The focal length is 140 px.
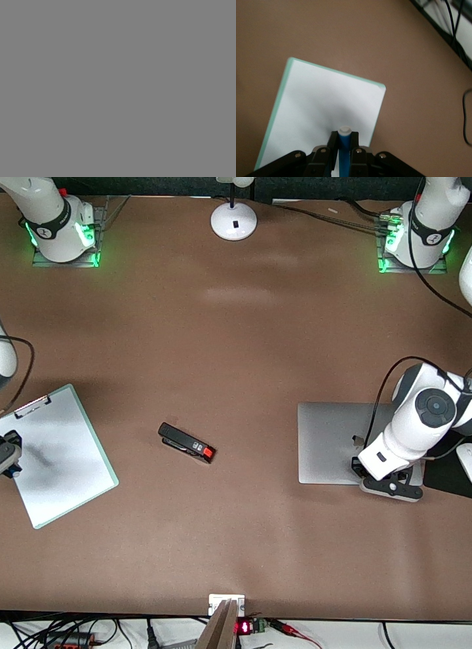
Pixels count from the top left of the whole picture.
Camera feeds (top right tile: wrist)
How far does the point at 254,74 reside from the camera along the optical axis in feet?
1.00

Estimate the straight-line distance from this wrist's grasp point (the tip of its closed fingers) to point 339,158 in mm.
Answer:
19

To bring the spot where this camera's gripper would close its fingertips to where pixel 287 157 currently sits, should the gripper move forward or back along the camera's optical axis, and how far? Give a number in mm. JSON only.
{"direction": "back", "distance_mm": 56}

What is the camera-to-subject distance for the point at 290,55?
1.013ft

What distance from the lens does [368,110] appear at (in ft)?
1.03

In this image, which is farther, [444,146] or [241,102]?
[444,146]

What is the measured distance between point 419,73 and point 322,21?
247mm

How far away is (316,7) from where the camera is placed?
1.031 ft

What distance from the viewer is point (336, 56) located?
12.39 inches

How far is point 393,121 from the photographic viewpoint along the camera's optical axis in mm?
318

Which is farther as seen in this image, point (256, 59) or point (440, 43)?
point (440, 43)

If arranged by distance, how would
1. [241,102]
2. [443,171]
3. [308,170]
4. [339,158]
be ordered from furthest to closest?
[443,171] → [241,102] → [339,158] → [308,170]

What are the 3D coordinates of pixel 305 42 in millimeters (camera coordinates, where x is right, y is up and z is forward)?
(-107, 103, 311)

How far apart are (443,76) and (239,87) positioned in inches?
17.85

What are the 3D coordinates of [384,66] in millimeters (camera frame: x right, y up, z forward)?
(65, 50, 320)

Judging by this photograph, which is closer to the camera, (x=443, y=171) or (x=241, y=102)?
(x=241, y=102)

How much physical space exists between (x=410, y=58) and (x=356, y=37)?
5.15 inches

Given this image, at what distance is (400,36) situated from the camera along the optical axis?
32.4cm

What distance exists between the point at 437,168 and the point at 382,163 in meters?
0.30

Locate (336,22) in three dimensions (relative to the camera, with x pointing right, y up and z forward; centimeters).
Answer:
(-4.1, 14.8, 31.6)

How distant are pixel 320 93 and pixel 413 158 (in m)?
0.26

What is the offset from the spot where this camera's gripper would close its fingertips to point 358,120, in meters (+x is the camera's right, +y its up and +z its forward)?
(0.020, -0.009, 0.149)

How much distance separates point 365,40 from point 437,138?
27.7cm

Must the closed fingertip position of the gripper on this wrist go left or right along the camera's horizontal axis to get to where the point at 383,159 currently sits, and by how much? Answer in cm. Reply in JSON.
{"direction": "right", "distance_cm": 3.2}

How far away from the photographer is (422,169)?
0.32 meters

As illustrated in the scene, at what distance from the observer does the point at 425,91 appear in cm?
32.4

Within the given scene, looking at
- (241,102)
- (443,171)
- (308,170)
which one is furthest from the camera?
(443,171)
